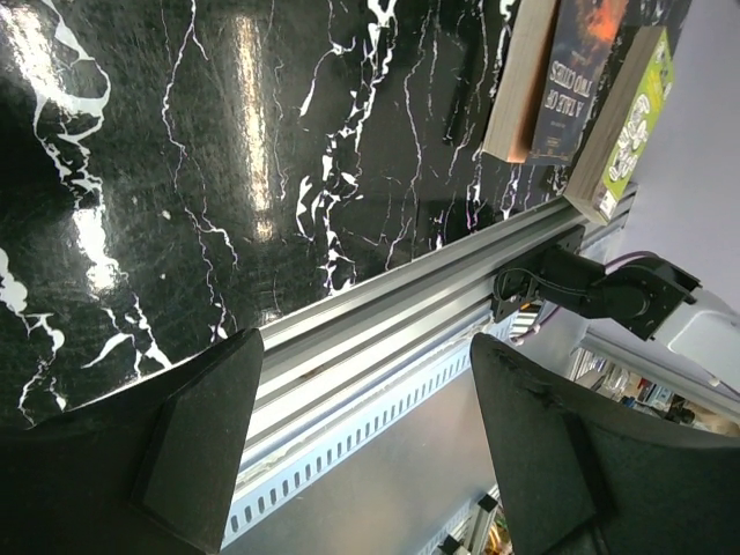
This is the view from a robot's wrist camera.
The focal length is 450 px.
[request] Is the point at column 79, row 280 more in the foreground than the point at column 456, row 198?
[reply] Yes
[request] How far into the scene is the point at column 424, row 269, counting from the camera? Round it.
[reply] Approx. 0.37 meters
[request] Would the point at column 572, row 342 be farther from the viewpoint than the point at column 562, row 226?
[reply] Yes
